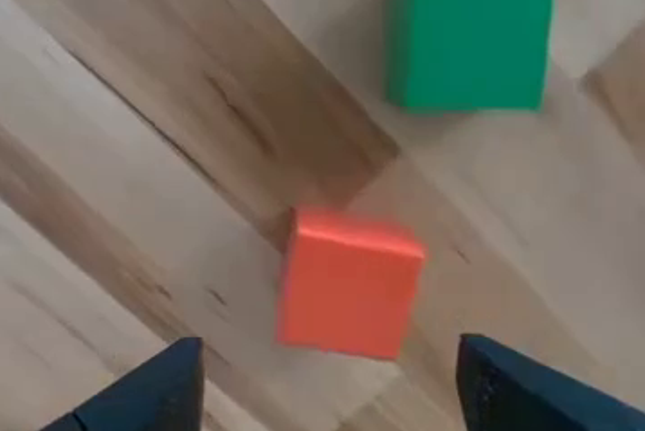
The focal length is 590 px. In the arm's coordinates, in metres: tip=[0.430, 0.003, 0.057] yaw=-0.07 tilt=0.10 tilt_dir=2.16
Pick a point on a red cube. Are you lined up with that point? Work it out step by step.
Red cube: at (350, 285)
Spot straight below the gripper: (332, 300)
Gap right in the picture ≈ 0.005 m
Gap up in the picture ≈ 0.003 m
Picture right, in the arm's axes = (cos(yaw), sin(yaw)) = (cos(-0.07), sin(-0.07)) = (0.998, -0.070)
Picture up, in the arm's axes = (-sin(yaw), cos(yaw)) = (0.070, 0.998)
Move = gap right · picture right + gap up · picture up = 0.005 · (0.998, -0.070) + 0.003 · (0.070, 0.998) = (0.005, 0.003) m
Goal = tip + move = (0.430, 0.003) + (0.005, 0.003) = (0.435, 0.006) m
Distance to move = √(0.005² + 0.003²) = 0.006 m
Lined up (within 0.02 m)? 0.006 < 0.02, so yes
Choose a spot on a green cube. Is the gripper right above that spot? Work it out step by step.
Green cube: at (471, 36)
Spot straight below the gripper: (332, 300)
Gap right in the picture ≈ 0.028 m
Gap up in the picture ≈ 0.059 m
Picture right, in the arm's axes = (cos(yaw), sin(yaw)) = (cos(-0.07), sin(-0.07)) = (0.998, -0.070)
Picture up, in the arm's axes = (-sin(yaw), cos(yaw)) = (0.070, 0.998)
Move = gap right · picture right + gap up · picture up = 0.028 · (0.998, -0.070) + 0.059 · (0.070, 0.998) = (0.032, 0.057) m
Goal = tip + move = (0.430, 0.003) + (0.032, 0.057) = (0.462, 0.060) m
Distance to move = √(0.032² + 0.057²) = 0.065 m
Lined up (within 0.02 m)? 0.065 ≥ 0.02, so no
